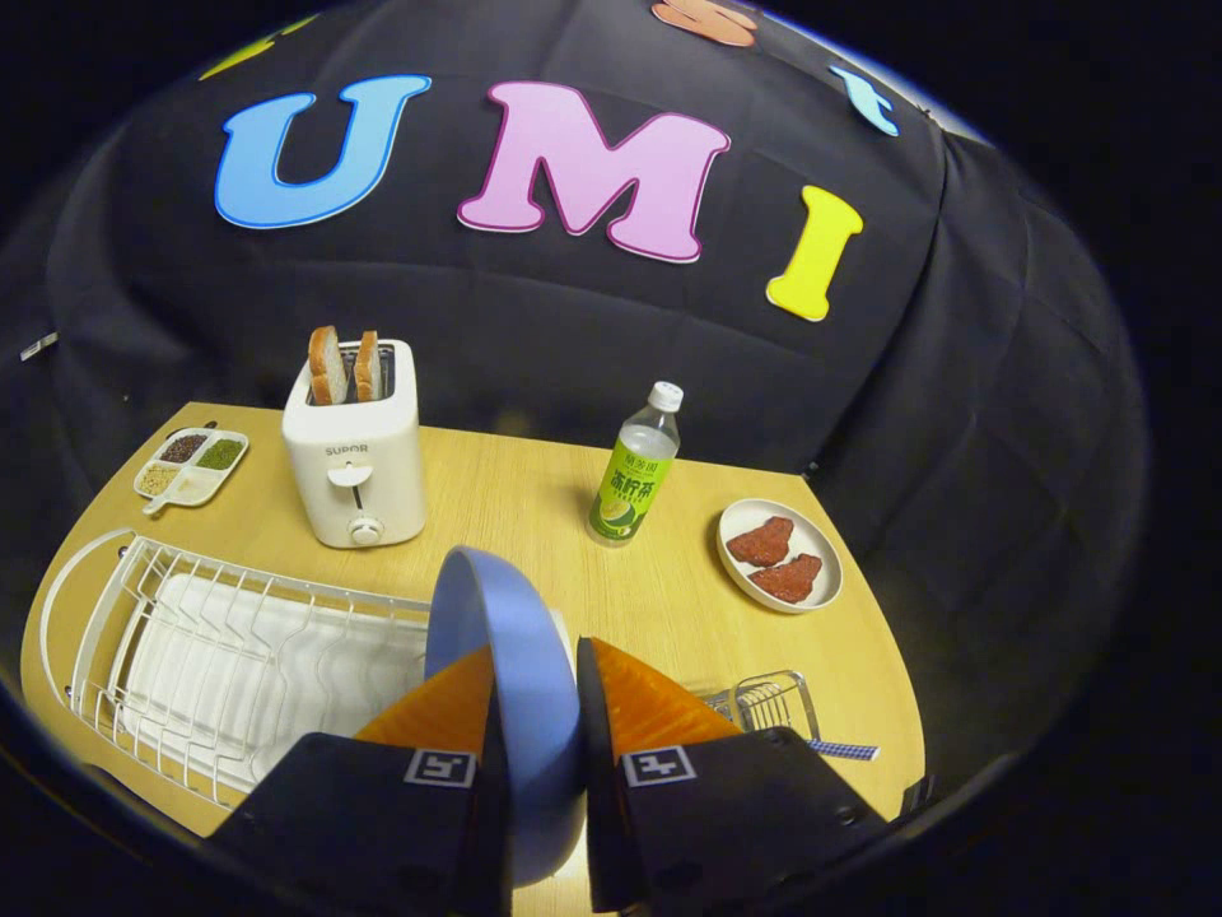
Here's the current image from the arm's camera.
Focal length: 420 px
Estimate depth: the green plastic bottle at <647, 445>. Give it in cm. ~36.7 centimeters
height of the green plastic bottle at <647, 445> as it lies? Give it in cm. ~20.2 centimeters
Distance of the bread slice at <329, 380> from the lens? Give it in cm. ~32.0 centimeters
